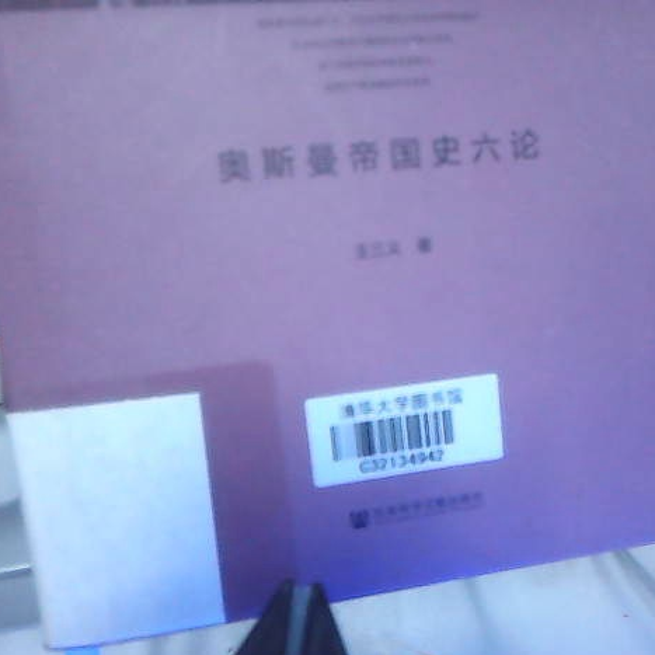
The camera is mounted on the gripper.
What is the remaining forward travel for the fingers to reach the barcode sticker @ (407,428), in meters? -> Around 0.037 meters
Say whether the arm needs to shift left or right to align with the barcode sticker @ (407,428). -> Right
